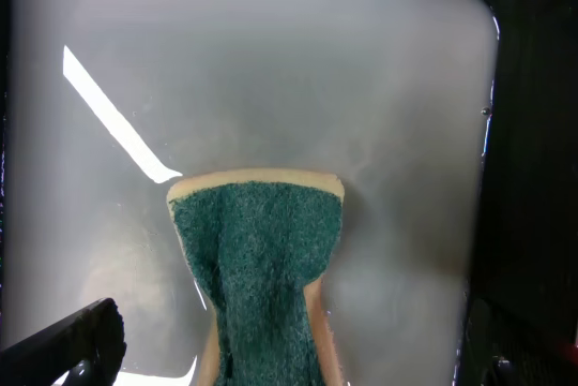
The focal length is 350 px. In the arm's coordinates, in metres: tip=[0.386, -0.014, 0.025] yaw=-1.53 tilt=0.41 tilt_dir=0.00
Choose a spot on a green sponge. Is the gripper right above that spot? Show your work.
Green sponge: pixel (263, 257)
Going straight down, the gripper lands at: (292, 301)
Error right in the picture ≈ -0.008 m
Error up in the picture ≈ 0.013 m
Picture right, in the arm's axes = (cos(yaw), sin(yaw)) = (cos(-1.53), sin(-1.53)) = (0.041, -0.999)
Picture up, in the arm's axes = (-sin(yaw), cos(yaw)) = (0.999, 0.041)
Move = error right × picture right + error up × picture up = -0.008 × (0.041, -0.999) + 0.013 × (0.999, 0.041) = (0.013, 0.009) m
New position = tip + move = (0.386, -0.014) + (0.013, 0.009) = (0.399, -0.005) m
Length of the move = √(0.013² + 0.009²) = 0.016 m
Lined up (within 0.02 m)? 0.016 < 0.02, so yes
